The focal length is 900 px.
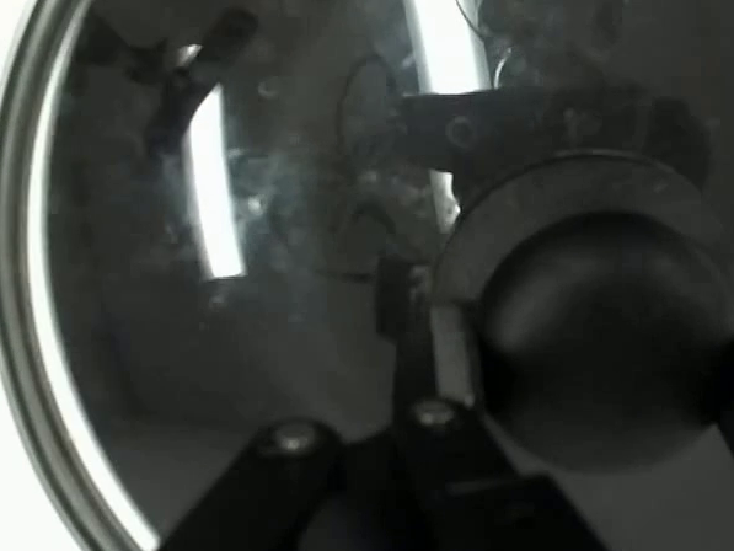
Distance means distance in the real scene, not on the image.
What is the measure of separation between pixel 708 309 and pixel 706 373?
0.45 inches

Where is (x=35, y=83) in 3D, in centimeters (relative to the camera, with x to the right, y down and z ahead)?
(-7.7, -4.5, 21.5)

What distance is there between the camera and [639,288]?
0.497 feet

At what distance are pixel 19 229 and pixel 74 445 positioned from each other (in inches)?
2.16

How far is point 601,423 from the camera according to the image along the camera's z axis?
156mm

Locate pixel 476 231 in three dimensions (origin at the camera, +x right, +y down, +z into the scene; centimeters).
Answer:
(2.1, -0.8, 17.1)

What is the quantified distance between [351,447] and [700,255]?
2.82 inches

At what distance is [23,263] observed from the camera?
8.87 inches

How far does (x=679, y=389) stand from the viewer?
0.507 ft

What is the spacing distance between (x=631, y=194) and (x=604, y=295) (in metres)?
0.023

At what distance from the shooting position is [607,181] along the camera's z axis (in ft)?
0.550

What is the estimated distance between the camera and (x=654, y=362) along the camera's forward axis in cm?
15.4

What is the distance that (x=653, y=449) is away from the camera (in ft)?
0.516

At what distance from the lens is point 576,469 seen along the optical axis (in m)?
0.157

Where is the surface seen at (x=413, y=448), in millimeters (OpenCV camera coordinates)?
(6, 23, 119)

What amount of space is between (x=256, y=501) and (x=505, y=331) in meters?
0.064

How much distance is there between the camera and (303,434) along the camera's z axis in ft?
0.385
